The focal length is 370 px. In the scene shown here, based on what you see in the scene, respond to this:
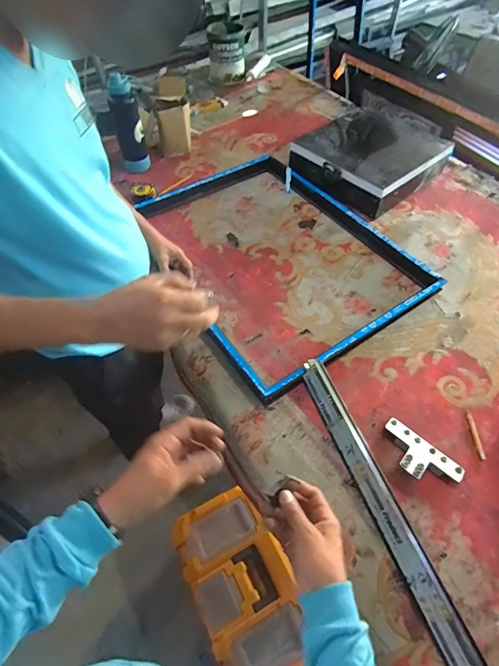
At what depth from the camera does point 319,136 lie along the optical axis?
4.286 feet

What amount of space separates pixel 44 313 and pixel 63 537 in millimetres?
247

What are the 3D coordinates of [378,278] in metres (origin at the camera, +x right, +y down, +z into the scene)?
(0.360, -0.152, 1.046)

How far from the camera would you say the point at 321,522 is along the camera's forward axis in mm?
491

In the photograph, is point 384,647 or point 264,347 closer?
point 384,647

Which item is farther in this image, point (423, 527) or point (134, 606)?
point (134, 606)

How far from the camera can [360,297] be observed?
1.011m

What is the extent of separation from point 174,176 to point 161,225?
0.255 metres

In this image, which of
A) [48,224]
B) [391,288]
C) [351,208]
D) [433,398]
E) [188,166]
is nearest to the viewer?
[48,224]

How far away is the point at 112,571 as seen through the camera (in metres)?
1.289

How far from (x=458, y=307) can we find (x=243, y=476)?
0.697 m

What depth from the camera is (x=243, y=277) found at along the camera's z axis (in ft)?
3.482

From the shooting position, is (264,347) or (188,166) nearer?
(264,347)

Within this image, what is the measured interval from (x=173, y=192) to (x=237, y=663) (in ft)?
4.567

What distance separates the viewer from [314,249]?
1.122 m

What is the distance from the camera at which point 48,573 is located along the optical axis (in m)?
0.386

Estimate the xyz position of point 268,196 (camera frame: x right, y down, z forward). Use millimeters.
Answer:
(67, -469, 1293)

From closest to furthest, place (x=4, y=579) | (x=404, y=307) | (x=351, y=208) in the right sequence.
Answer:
(x=4, y=579)
(x=404, y=307)
(x=351, y=208)

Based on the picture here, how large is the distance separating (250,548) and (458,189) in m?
1.361

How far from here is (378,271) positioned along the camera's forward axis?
106.1 centimetres

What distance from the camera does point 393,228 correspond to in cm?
117.4

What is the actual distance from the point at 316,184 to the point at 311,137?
0.192 metres

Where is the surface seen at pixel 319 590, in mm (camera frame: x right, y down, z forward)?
(83, 302, 441)
